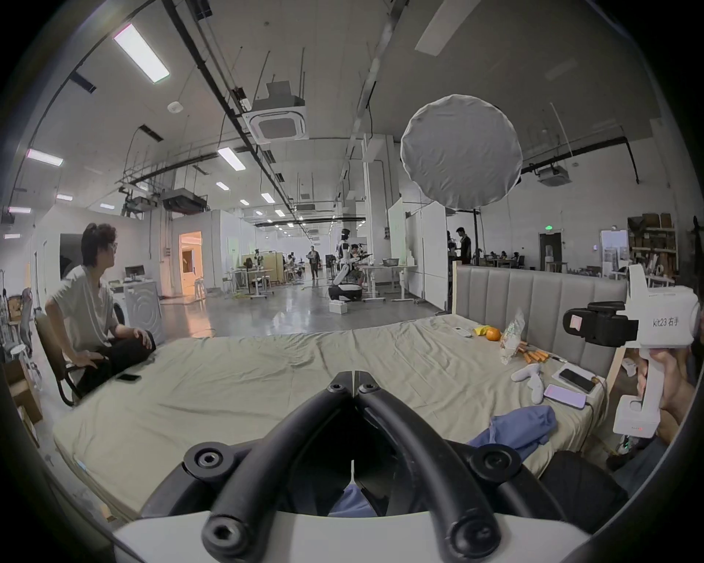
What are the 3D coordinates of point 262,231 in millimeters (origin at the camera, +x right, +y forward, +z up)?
(-3385, 7250, 1911)

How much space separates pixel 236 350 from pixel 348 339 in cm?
60.2

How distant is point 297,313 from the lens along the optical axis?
3.779m

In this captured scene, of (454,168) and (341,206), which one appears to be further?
(341,206)

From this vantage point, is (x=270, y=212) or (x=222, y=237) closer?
(x=222, y=237)

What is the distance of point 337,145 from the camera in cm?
640.8

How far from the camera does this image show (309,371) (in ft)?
2.541

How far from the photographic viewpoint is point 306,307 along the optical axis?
4.262m

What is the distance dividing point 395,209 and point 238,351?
4.452m

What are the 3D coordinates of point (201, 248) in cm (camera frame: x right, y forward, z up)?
(-526.5, 601.3, 117.3)

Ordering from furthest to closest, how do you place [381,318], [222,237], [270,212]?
[270,212]
[222,237]
[381,318]

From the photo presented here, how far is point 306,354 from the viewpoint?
929mm

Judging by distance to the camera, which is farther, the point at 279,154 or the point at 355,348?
the point at 279,154

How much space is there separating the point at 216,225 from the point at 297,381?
7.381m

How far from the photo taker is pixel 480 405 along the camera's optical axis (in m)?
0.481

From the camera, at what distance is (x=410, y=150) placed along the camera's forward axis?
1.216m

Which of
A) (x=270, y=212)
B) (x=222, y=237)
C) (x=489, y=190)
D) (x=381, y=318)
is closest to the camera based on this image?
(x=489, y=190)

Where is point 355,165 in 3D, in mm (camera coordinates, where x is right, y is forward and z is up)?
(110, 6928, 4314)

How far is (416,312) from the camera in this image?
3.311 meters

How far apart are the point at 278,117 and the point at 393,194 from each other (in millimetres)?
4641

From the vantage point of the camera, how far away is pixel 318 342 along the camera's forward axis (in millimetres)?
1081

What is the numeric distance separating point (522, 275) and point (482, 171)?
0.764m

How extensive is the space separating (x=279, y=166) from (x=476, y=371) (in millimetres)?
8847
